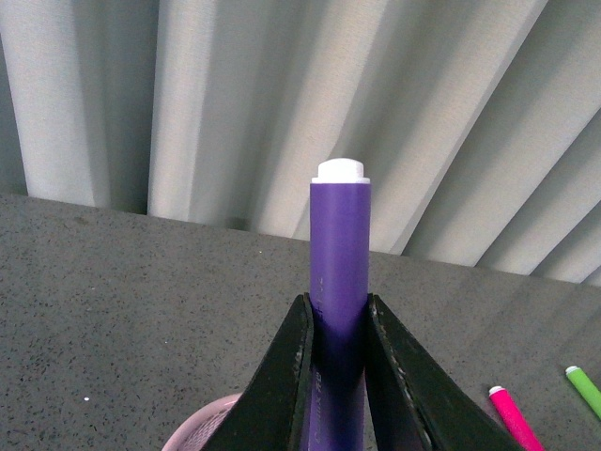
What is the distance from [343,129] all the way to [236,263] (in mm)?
178

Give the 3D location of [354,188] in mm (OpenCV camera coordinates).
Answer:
(12, -10, 86)

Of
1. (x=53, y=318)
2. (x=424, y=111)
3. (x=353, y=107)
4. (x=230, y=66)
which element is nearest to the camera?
(x=53, y=318)

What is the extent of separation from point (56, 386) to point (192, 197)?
0.219 meters

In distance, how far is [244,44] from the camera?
1.096 feet

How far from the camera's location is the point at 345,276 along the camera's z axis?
0.087 m

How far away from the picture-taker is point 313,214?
0.297ft

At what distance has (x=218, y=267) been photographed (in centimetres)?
38.5

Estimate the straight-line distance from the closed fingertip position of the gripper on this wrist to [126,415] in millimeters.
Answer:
214

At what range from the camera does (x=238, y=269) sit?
39.1 centimetres

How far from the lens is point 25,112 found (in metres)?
0.333

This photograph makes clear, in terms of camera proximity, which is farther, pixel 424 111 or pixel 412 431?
pixel 424 111

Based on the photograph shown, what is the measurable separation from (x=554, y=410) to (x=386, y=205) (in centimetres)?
27.5

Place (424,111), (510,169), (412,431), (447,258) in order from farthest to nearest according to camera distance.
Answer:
(447,258)
(510,169)
(424,111)
(412,431)

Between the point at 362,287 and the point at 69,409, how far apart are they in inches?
9.56

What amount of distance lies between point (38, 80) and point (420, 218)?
447 mm

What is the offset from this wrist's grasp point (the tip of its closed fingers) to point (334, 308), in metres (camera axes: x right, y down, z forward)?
(-0.001, -0.003, -0.014)

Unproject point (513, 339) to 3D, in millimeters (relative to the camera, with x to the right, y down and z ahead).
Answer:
(253, 129, 442)

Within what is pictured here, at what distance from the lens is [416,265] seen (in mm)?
507

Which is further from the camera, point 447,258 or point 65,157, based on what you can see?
point 447,258

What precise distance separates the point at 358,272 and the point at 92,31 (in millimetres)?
334

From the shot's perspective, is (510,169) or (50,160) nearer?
(50,160)

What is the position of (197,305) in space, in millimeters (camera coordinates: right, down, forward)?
(-93, 67, 337)

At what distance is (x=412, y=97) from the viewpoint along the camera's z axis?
0.409m

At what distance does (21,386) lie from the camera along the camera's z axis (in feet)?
0.789

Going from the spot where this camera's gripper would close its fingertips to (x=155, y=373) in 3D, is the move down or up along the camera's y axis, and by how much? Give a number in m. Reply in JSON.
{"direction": "down", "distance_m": 0.083}

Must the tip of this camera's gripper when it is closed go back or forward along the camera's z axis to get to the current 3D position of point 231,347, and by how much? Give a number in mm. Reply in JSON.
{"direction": "forward", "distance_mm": 210}
